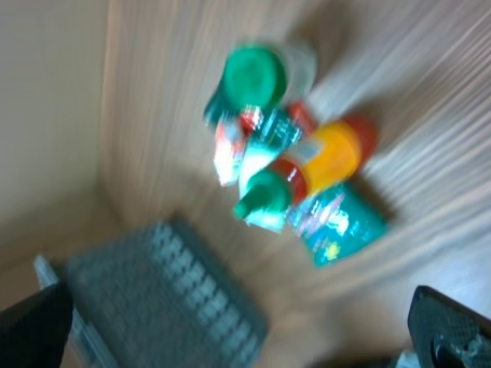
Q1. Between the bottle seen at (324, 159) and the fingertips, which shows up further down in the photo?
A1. The fingertips

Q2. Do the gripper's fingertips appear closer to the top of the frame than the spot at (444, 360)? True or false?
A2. True

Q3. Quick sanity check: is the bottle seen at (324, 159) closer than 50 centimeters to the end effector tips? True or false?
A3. True

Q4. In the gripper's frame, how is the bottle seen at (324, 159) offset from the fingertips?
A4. Right: 7.2 centimeters / down: 4.6 centimeters / forward: 21.5 centimeters

